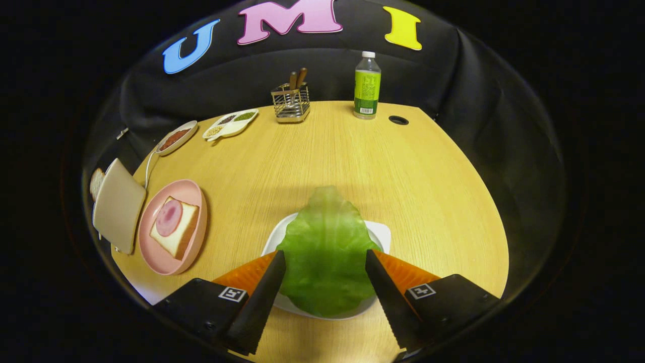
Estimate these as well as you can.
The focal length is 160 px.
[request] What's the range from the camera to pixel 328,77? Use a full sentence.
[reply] The camera is separated from pixel 328,77 by 46.1 centimetres.
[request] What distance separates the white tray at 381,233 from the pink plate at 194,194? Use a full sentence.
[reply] Measured point to point, the white tray at 381,233 and the pink plate at 194,194 are 30.2 centimetres apart.
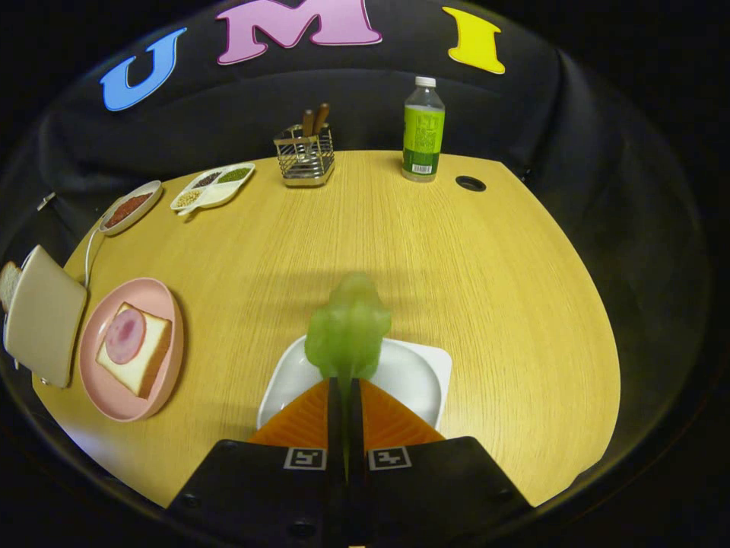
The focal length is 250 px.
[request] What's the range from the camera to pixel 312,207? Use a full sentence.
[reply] The camera is separated from pixel 312,207 by 34.6 centimetres.
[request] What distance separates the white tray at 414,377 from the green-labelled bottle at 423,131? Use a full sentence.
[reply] Measured point to point, the white tray at 414,377 and the green-labelled bottle at 423,131 are 36.1 centimetres apart.
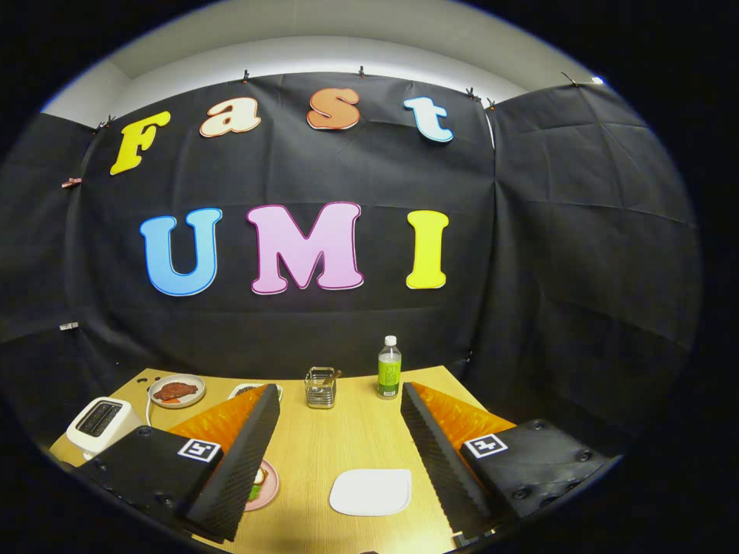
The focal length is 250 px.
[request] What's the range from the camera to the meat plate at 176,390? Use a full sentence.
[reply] The camera is separated from the meat plate at 176,390 by 53.6 centimetres.
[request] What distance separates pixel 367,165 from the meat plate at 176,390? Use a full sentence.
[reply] Measured point to point, pixel 367,165 and the meat plate at 176,390 are 106.7 centimetres apart.
